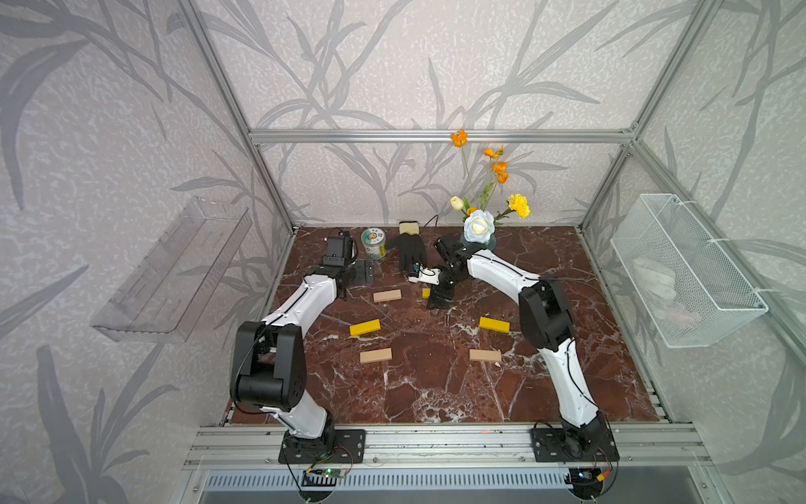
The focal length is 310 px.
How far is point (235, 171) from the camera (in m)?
0.933
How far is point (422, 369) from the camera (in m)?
0.880
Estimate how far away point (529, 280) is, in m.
0.626
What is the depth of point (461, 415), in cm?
80.1
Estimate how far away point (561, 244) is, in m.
1.185
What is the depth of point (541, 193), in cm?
117.2
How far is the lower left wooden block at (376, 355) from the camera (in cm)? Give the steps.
Opposite edges: (360, 357), (392, 353)
Actual size ≈ 9.2 cm
Size in pixels = sqrt((392 - 360)^2 + (357 - 353)^2) = 32 px
Distance = focal length * actual size / size in pixels = 310 * 9.2 / 32 = 89.1 cm
